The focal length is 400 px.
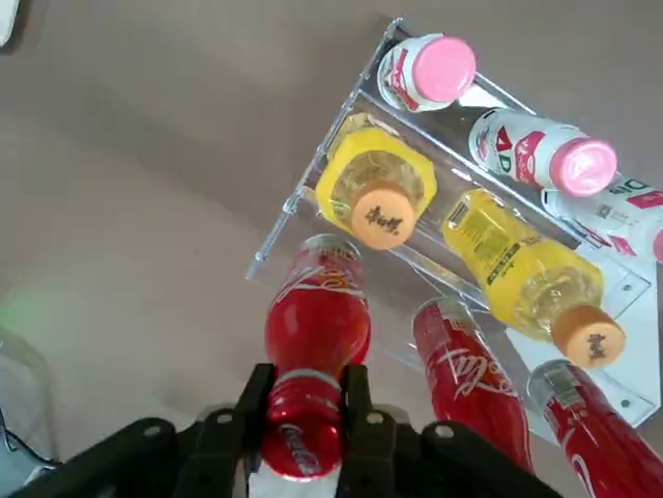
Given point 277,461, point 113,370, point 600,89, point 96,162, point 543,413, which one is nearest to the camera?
point 277,461

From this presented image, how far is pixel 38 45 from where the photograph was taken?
0.443 m

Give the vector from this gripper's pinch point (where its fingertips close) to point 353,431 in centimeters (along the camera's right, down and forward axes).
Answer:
(1.4, -0.5, -5.3)

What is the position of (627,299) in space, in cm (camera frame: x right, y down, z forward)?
(29.3, 4.4, 39.7)

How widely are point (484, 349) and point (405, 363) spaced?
314 millimetres

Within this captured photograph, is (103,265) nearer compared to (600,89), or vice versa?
(600,89)

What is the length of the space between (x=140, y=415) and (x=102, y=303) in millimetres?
203

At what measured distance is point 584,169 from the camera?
0.275 metres

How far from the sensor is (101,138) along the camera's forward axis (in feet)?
1.568

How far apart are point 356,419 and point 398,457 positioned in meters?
0.027

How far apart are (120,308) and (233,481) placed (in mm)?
556

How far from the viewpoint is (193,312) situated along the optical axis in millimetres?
561

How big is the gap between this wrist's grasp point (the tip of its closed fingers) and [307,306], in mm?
32

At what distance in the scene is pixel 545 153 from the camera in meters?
0.297

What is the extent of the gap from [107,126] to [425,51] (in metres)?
0.394

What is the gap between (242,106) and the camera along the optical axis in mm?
457

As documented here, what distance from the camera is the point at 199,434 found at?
4.03 inches

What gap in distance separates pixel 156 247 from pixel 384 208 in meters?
0.431

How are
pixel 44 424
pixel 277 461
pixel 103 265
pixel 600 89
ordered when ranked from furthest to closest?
pixel 44 424 → pixel 103 265 → pixel 600 89 → pixel 277 461

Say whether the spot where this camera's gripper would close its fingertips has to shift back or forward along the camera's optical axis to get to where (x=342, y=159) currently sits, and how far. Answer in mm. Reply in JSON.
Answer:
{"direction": "forward", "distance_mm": 59}

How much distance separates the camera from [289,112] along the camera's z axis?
17.99 inches

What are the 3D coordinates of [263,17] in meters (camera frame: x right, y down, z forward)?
(-0.074, -0.252, 0.423)

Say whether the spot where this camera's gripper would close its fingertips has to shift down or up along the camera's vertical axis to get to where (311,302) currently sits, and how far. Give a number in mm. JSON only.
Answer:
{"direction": "up", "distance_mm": 30}

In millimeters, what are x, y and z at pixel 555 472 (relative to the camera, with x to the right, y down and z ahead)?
(357, 349, 639)

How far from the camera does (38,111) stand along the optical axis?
18.48 inches

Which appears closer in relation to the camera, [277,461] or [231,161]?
[277,461]

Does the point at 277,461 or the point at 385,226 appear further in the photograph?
the point at 385,226
